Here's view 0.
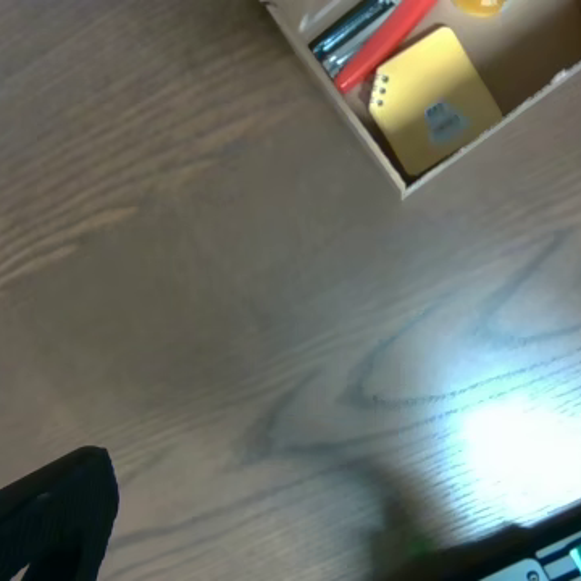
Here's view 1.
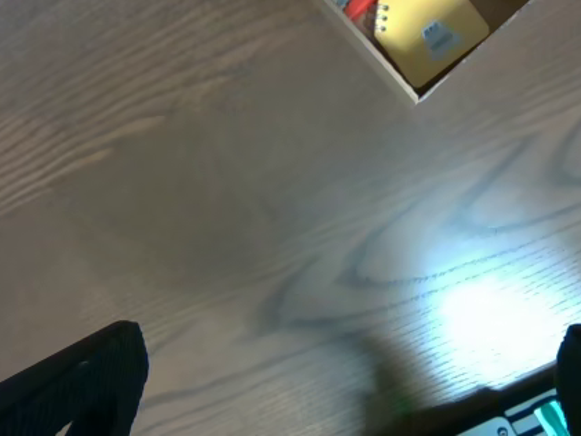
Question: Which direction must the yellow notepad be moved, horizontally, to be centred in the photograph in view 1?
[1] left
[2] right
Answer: [1] left

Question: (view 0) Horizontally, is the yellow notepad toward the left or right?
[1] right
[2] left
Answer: [1] right

